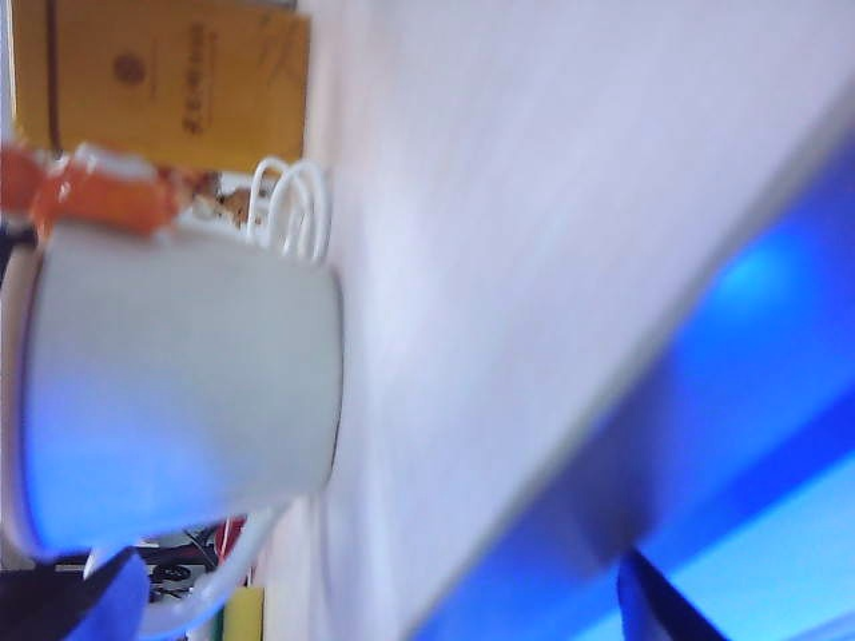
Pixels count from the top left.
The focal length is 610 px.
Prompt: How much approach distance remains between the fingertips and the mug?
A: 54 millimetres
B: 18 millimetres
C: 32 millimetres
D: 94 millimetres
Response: A

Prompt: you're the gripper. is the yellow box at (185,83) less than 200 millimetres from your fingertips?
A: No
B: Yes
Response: A

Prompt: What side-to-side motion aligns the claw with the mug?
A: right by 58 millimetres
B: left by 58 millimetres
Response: B

